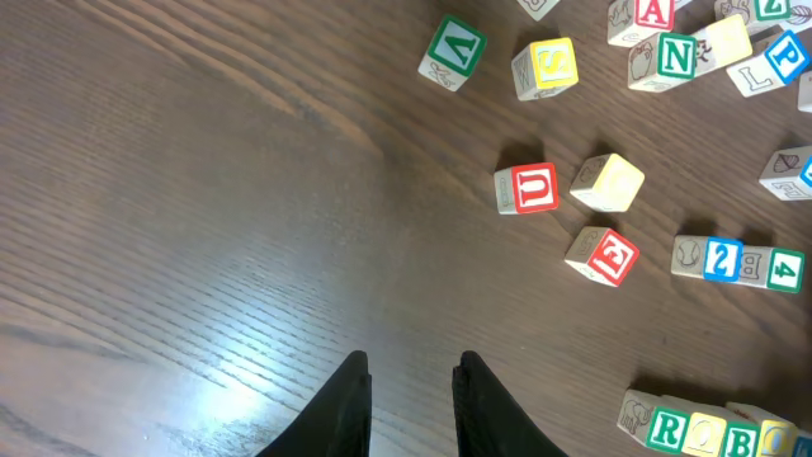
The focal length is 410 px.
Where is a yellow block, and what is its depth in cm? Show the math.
Location: (553, 51)
Endpoints: (551, 41), (557, 86)
Apparent span = sqrt((557 - 551)**2 + (86 - 41)**2) = 45 px
Actual span ~ 2.9 cm
Distance = focal length * actual span / apparent span = 410 * 2.9 / 45 = 26.4 cm
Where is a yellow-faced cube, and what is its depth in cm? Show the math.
Location: (610, 178)
Endpoints: (582, 166), (632, 199)
Apparent span = sqrt((632 - 582)**2 + (199 - 166)**2) = 60 px
Actual span ~ 4.0 cm
Distance = focal length * actual span / apparent span = 410 * 4.0 / 60 = 27.3 cm
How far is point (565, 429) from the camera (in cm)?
30.6
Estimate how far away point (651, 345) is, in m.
0.316
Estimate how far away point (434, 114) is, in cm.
28.4
